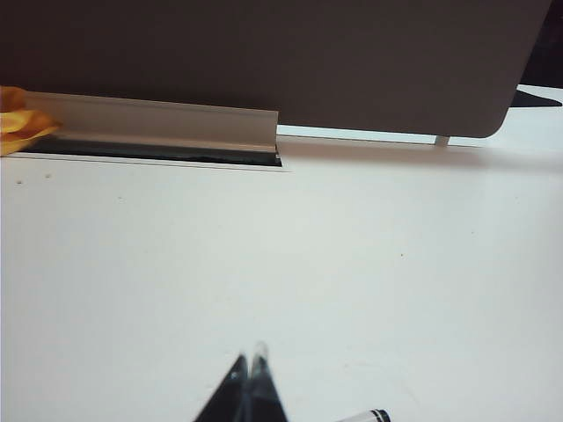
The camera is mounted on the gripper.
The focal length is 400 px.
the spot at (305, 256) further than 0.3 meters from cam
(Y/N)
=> Y
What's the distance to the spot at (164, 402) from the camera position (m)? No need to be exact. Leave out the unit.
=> 0.25
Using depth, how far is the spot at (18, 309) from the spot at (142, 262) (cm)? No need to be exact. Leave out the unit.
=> 10
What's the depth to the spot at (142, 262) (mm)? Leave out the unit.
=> 362
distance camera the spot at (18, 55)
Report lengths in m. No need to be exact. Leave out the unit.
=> 0.57
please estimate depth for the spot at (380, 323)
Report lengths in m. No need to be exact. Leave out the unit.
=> 0.33
